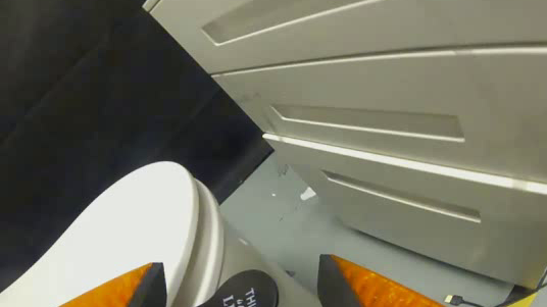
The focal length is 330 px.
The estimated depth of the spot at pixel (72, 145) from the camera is 33.7 inches.
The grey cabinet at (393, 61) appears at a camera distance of 7.7 inches.
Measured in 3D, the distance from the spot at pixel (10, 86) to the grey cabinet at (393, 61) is 37.4 inches.
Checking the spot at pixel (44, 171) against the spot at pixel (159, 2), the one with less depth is the spot at pixel (159, 2).
